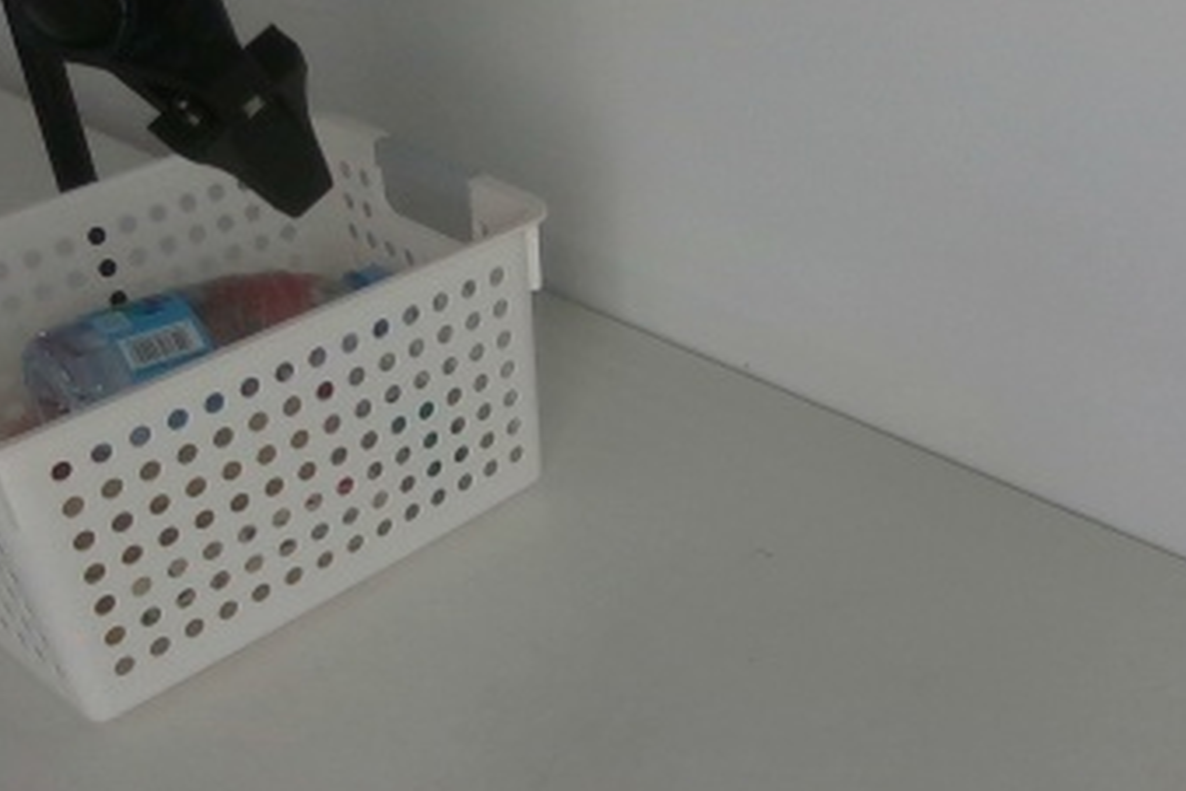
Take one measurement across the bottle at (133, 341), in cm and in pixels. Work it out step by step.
Actual size: about 13.6 cm
Endpoints: (26, 384), (302, 274)
Size in pixels = sqrt((302 - 26)^2 + (384 - 274)^2) = 297 px
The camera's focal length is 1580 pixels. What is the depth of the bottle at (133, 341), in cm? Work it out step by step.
Distance = focal length * actual size / size in pixels = 1580 * 13.6 / 297 = 72.4 cm
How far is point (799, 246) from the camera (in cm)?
78.3
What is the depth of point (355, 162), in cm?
77.5
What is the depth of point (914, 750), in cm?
62.2
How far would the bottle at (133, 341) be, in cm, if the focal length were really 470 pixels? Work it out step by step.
Distance = focal length * actual size / size in pixels = 470 * 13.6 / 297 = 21.5 cm
